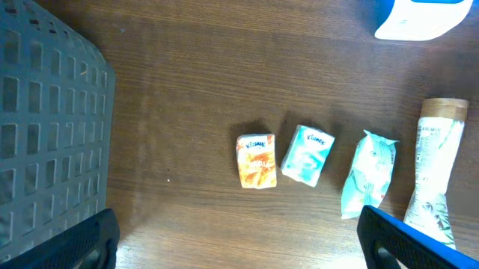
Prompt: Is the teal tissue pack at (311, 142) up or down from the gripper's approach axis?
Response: down

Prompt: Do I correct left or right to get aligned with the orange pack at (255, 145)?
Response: right

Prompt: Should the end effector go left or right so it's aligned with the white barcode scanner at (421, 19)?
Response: right

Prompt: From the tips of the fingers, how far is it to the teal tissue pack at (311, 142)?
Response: 26.3 cm

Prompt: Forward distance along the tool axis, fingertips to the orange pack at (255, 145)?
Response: 23.2 cm

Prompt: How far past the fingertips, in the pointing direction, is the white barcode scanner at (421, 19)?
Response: 26.2 cm

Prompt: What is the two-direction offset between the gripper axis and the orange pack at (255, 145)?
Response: right by 2.1 cm / down by 9.2 cm

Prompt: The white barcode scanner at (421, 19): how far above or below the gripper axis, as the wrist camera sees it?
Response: up by 7.0 cm

